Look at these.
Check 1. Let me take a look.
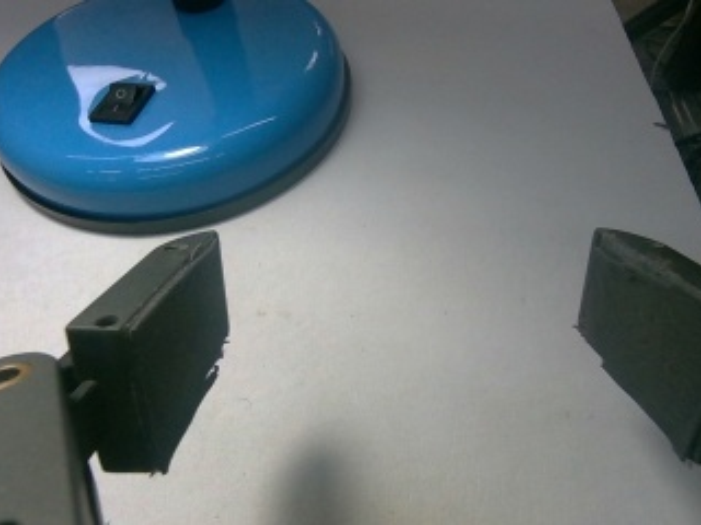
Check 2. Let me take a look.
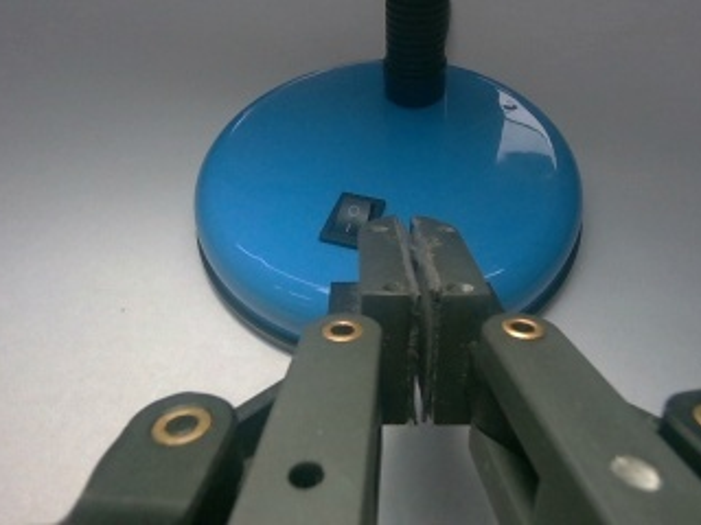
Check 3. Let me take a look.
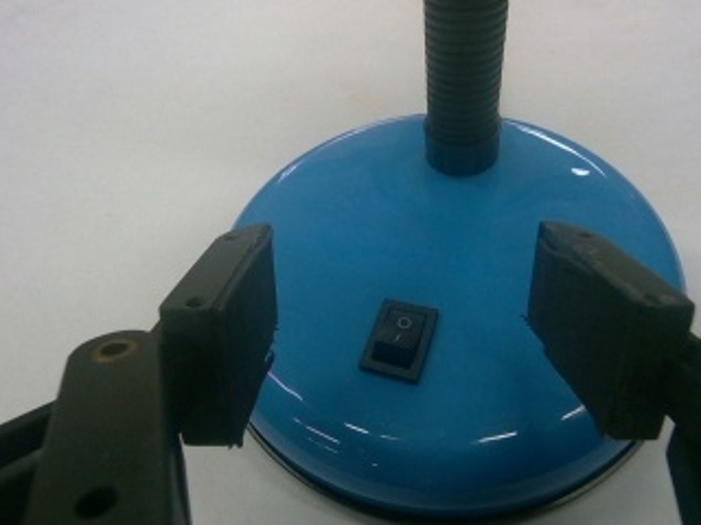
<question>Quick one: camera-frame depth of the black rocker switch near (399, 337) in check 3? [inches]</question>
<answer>4.7 inches</answer>
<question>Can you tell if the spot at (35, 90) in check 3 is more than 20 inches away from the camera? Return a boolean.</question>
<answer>false</answer>
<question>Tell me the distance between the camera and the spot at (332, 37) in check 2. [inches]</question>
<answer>10.8 inches</answer>
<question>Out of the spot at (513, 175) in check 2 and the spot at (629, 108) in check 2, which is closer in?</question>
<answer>the spot at (513, 175) in check 2</answer>
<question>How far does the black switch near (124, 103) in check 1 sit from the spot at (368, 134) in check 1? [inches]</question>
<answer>3.5 inches</answer>
